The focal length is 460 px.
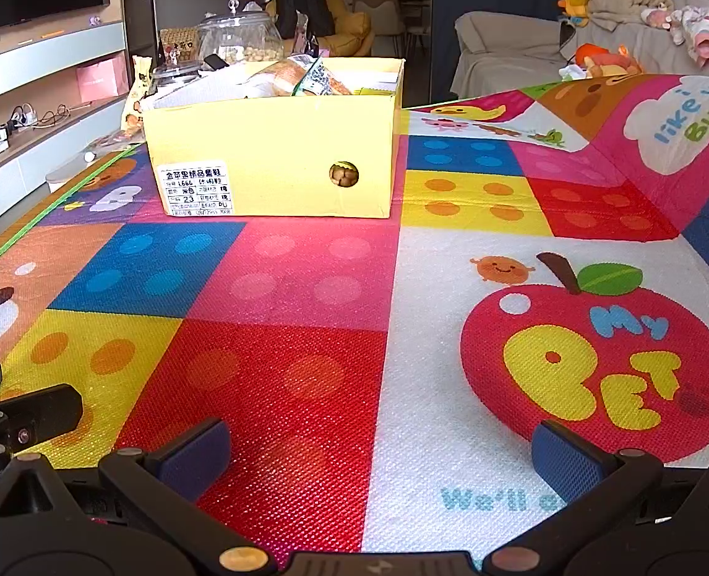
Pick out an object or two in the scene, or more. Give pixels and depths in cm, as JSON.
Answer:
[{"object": "yellow cardboard box", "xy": [275, 153], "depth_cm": 26.2}, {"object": "colourful play mat", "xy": [435, 292], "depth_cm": 21.6}]

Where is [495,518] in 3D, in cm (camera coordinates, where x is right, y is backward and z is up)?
(4.2, -12.1, -6.8)

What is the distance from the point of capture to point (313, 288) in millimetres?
223

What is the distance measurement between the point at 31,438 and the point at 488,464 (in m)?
0.157

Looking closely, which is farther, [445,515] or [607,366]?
[607,366]

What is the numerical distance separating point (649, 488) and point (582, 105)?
48.5 cm

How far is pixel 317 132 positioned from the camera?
0.824 ft

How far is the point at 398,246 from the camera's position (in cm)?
25.3

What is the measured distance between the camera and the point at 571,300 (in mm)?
208

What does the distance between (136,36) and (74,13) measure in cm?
58.9

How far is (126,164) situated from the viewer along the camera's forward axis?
0.402m

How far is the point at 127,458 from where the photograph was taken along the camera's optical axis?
8.1 cm

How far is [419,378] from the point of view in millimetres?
171

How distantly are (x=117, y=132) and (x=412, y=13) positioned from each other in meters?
3.570

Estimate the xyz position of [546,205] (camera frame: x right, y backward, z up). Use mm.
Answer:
(132, -297, 59)

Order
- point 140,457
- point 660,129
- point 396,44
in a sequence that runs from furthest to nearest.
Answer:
point 396,44, point 660,129, point 140,457

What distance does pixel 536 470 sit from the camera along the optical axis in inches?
5.05

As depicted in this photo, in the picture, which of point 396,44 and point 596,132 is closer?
point 596,132
